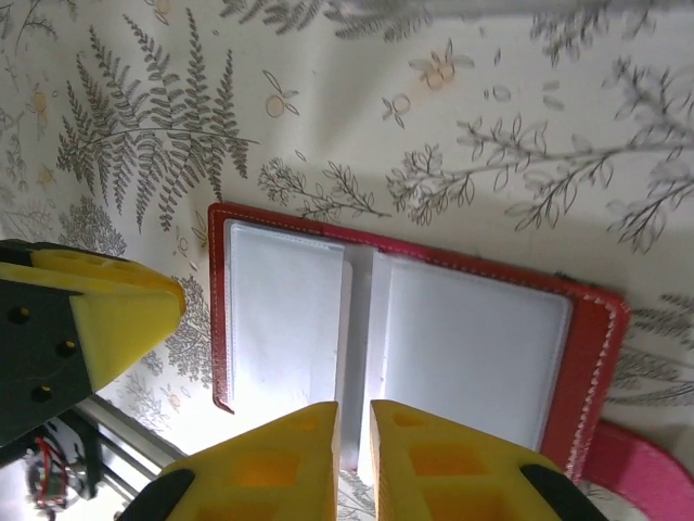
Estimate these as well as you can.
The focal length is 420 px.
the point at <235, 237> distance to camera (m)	0.175
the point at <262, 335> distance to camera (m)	0.179
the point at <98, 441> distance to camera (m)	0.321
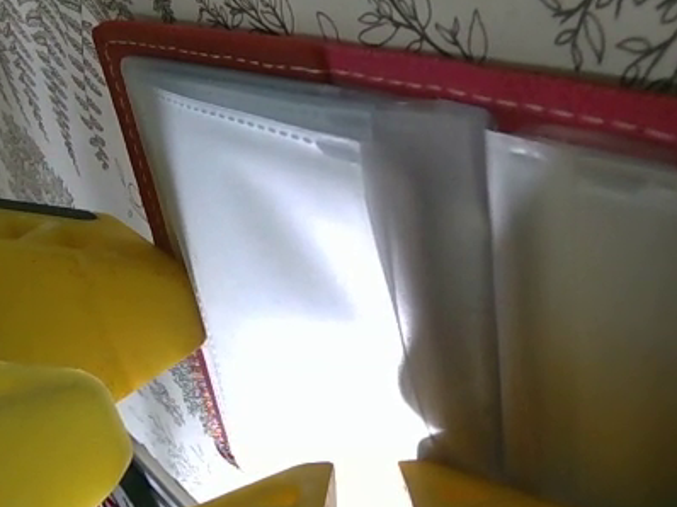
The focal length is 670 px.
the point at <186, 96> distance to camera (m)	0.102
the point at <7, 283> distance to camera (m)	0.127
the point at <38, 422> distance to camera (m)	0.082
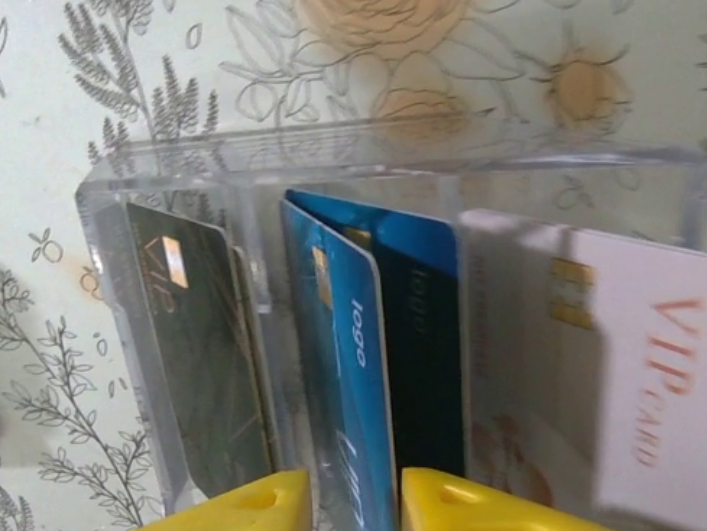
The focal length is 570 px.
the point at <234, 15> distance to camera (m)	0.133
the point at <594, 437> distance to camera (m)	0.096
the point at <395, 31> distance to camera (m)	0.131
